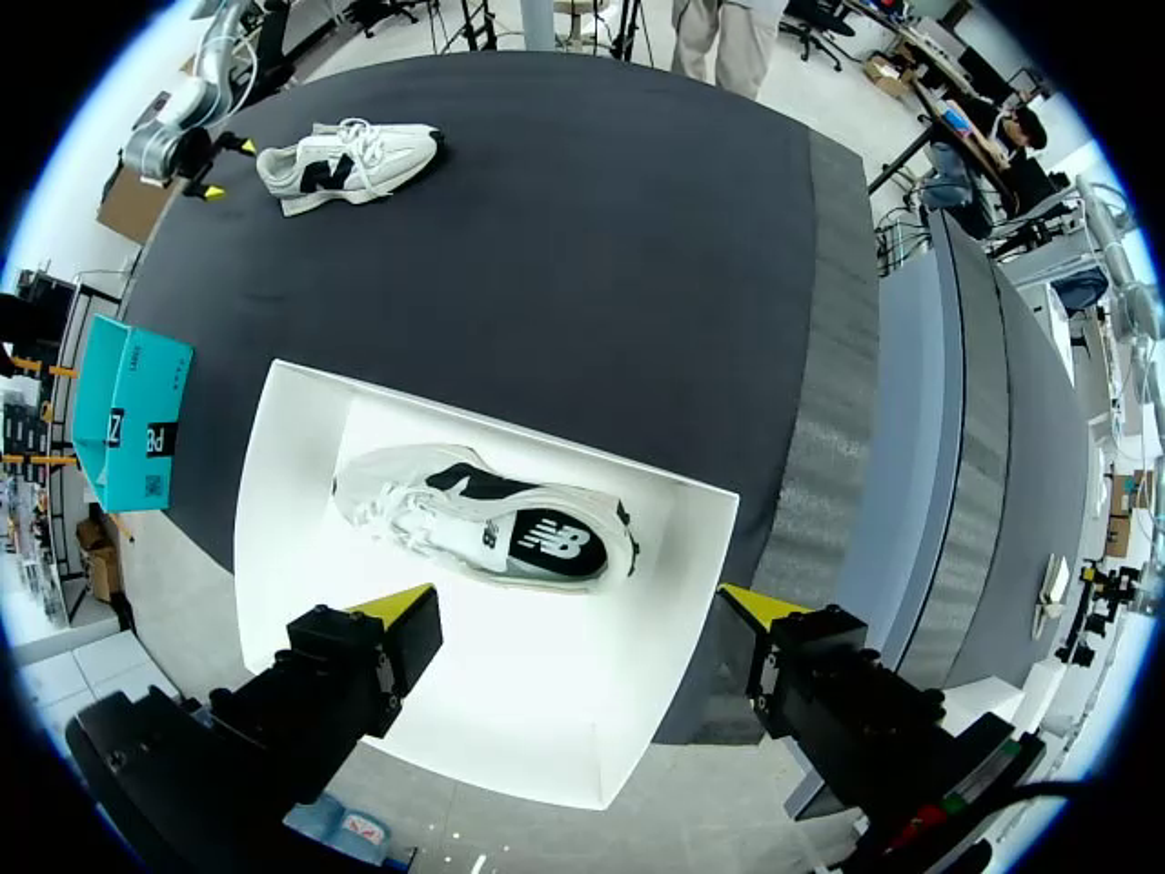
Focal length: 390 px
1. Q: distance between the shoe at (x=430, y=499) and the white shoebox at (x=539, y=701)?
Roughly 26.5 cm.
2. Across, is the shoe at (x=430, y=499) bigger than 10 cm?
No.
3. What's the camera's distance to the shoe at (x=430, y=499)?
Roughly 29.0 cm.
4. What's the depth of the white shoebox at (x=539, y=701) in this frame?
Roughly 36.2 cm.
